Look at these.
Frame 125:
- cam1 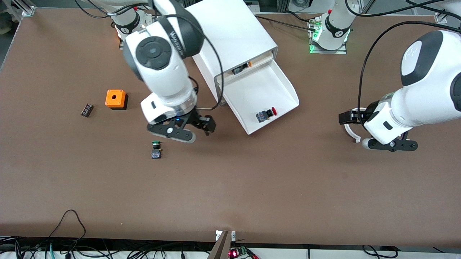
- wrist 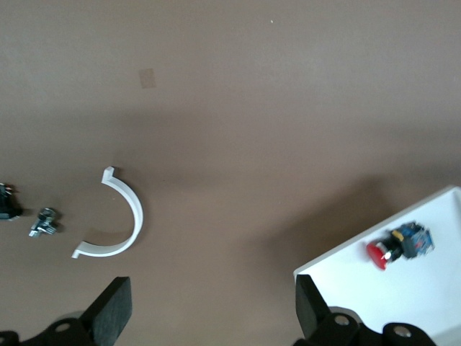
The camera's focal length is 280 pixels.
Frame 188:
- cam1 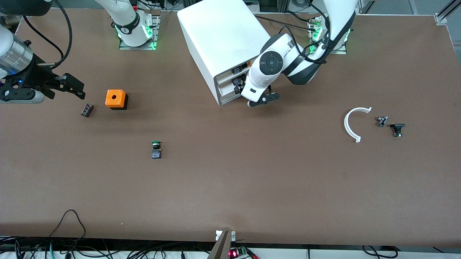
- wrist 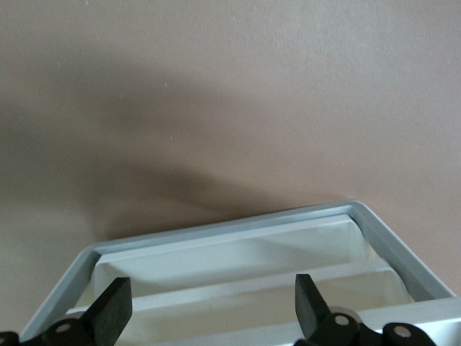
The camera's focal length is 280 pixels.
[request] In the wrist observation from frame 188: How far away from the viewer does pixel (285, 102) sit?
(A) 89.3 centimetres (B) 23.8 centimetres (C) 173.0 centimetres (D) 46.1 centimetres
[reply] B
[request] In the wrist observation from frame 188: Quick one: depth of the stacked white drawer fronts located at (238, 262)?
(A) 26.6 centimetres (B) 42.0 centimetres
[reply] A
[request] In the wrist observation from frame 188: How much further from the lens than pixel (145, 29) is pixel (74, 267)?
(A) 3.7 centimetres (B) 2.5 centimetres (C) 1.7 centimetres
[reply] A
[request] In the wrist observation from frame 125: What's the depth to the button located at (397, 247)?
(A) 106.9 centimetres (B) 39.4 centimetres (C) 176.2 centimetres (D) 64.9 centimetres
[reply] B
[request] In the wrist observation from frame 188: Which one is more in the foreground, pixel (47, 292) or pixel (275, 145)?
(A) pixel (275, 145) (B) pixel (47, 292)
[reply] A
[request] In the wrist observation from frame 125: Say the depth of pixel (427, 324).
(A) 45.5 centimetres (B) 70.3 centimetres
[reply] A
